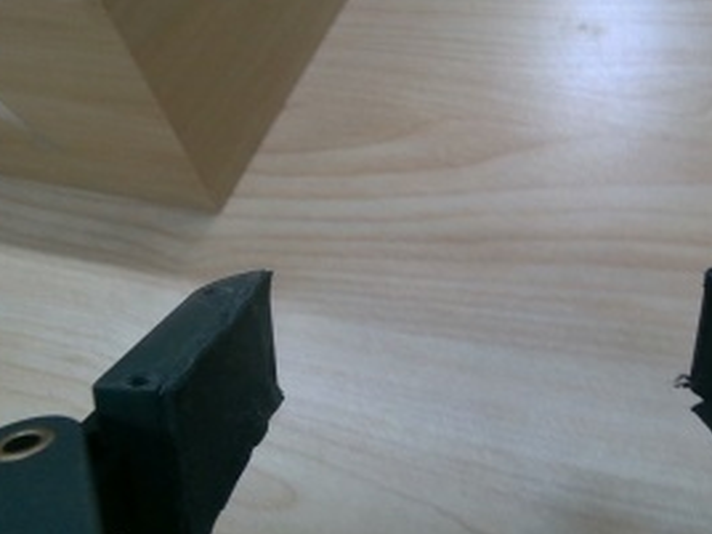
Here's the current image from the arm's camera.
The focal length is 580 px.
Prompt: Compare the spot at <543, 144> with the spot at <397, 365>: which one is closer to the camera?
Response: spot at <397, 365>

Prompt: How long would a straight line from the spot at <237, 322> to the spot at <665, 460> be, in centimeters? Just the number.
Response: 10.6

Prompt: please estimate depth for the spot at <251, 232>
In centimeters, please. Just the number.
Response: 18.9

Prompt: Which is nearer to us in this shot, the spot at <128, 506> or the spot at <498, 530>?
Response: spot at <128, 506>

